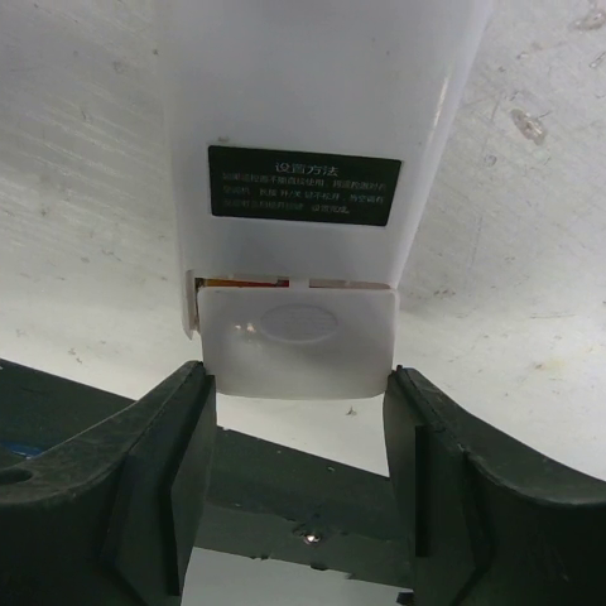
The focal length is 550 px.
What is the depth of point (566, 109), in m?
0.12
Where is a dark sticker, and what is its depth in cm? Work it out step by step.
Location: (289, 186)
Edges: (210, 180), (393, 192)
Span in pixels = √((393 - 210)² + (192 - 180)²) = 183 px
Actual span ≈ 3.6 cm
Distance = focal length × actual span / span in pixels = 550 × 3.6 / 183 = 10.8 cm
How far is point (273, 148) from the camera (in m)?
0.10
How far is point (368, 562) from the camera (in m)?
0.35
